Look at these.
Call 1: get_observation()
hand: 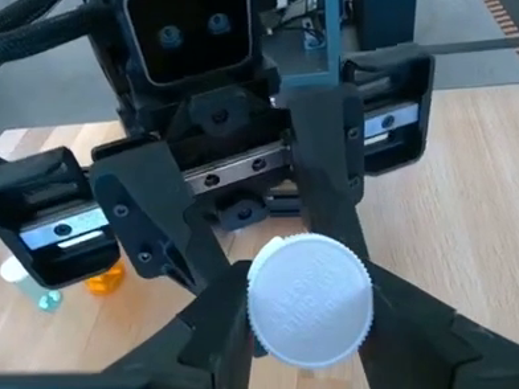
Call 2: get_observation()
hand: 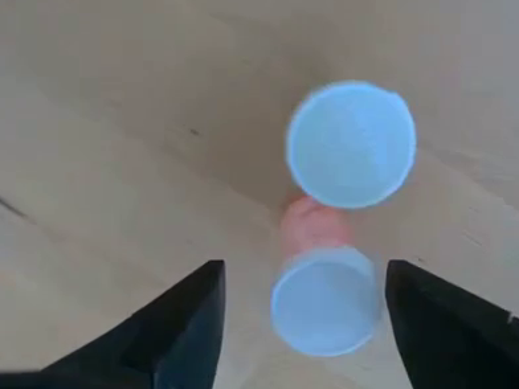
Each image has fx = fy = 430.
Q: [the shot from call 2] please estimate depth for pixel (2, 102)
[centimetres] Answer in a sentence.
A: The range from the camera to pixel (2, 102) is 15.0 centimetres.
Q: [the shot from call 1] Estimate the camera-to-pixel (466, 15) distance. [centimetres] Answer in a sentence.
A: Pixel (466, 15) sits 234.8 centimetres from the camera.
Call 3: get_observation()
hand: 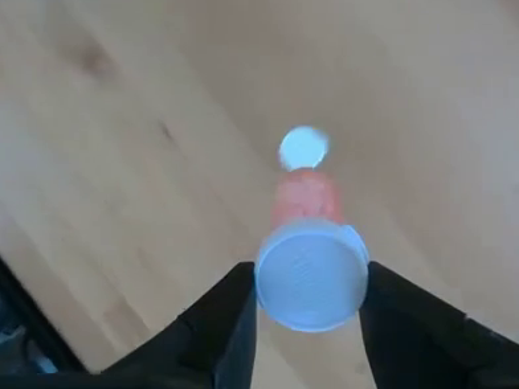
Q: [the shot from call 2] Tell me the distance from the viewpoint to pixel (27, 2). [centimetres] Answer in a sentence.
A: The distance between the lens and pixel (27, 2) is 13.9 centimetres.
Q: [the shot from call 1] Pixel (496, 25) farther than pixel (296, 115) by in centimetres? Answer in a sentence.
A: Pixel (496, 25) sits deeper in the scene than pixel (296, 115), by 204.5 centimetres.
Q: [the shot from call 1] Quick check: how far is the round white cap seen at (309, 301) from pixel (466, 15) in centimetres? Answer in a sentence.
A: The direct distance between the round white cap seen at (309, 301) and pixel (466, 15) works out to 273.0 centimetres.
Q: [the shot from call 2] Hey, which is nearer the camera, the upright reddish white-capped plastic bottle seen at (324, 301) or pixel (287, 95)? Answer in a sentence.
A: Measured from the camera, the closer of the upright reddish white-capped plastic bottle seen at (324, 301) and pixel (287, 95) is the upright reddish white-capped plastic bottle seen at (324, 301).
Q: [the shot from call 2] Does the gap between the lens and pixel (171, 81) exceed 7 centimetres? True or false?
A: true
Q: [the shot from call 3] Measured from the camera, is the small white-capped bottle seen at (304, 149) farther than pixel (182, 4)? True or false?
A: false
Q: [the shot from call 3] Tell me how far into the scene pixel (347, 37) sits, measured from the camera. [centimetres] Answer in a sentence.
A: Pixel (347, 37) is at a depth of 29.4 centimetres.
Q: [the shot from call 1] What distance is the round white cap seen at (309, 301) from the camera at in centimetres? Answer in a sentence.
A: The depth of the round white cap seen at (309, 301) is 8.4 centimetres.
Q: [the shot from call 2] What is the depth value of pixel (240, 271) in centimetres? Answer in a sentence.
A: The camera is separated from pixel (240, 271) by 15.9 centimetres.
